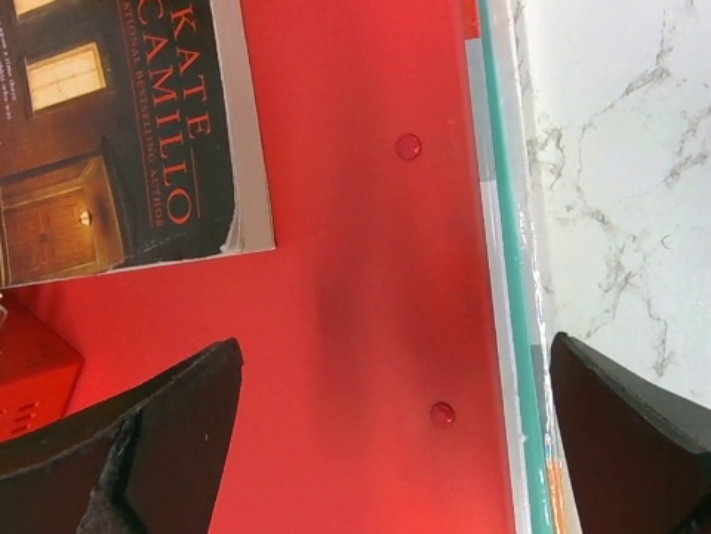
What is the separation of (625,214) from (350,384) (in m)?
0.117

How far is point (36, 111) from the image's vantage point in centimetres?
23.8

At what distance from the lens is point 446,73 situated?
0.175 metres

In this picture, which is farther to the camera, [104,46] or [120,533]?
[104,46]

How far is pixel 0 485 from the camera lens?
0.209ft

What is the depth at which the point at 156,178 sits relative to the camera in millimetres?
212

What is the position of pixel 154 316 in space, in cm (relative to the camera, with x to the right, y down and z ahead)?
(-8.2, 2.0, 24.4)

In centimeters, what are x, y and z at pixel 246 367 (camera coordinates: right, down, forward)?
(-4.1, 3.8, 22.4)

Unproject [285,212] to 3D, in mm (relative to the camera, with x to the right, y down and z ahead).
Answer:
(-24, -19, 208)

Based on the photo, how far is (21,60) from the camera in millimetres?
239

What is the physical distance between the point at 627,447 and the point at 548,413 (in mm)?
98

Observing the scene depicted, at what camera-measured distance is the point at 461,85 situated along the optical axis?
17.3cm

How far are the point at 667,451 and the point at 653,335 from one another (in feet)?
0.466

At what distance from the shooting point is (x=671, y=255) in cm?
20.3

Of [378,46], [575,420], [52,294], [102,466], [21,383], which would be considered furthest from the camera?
[52,294]

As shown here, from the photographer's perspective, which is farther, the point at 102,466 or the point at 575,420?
the point at 575,420

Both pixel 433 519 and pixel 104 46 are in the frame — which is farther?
pixel 104 46

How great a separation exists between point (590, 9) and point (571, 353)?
5.51 inches

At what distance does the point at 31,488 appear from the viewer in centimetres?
6.8

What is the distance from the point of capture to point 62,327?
27.2cm

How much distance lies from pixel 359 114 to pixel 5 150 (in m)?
0.156

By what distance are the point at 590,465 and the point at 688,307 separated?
118 mm

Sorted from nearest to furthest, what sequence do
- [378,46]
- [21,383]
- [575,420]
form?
[575,420] < [378,46] < [21,383]
